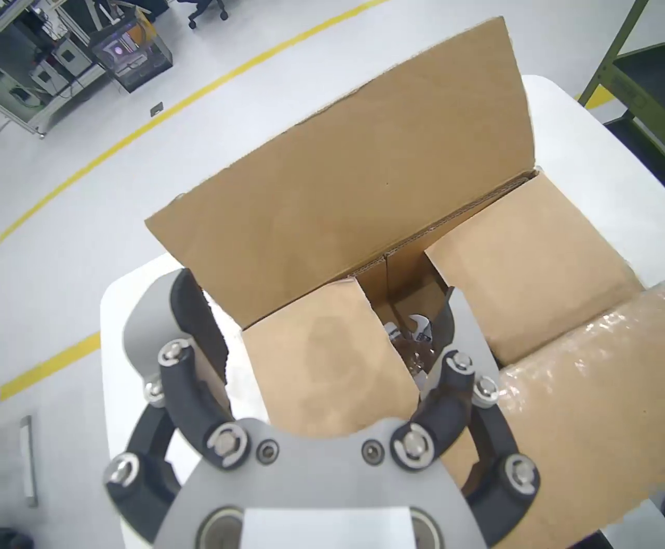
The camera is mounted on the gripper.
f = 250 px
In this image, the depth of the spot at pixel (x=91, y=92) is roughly 2.2 m.
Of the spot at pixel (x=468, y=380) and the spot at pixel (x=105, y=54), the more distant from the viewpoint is the spot at pixel (x=105, y=54).
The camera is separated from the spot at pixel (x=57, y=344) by 1.3 m.
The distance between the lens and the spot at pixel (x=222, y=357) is 0.1 m.
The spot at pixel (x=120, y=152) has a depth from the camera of 1.7 m.
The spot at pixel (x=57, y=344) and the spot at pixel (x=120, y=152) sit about 1.4 m from each other.
